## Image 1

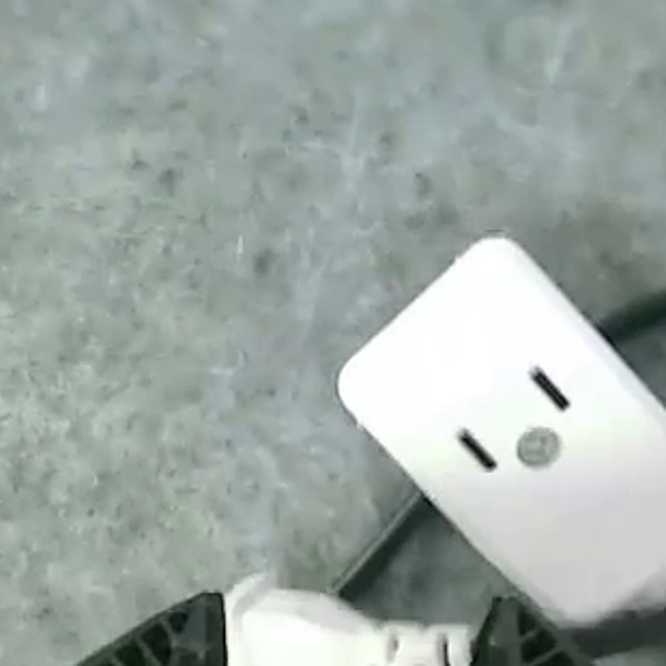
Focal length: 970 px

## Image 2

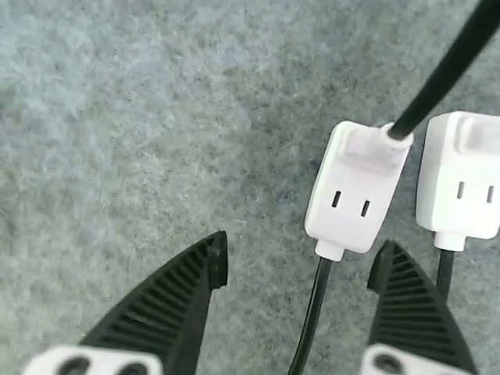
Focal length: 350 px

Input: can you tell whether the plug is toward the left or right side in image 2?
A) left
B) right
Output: B) right
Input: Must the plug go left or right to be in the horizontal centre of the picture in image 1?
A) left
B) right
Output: A) left
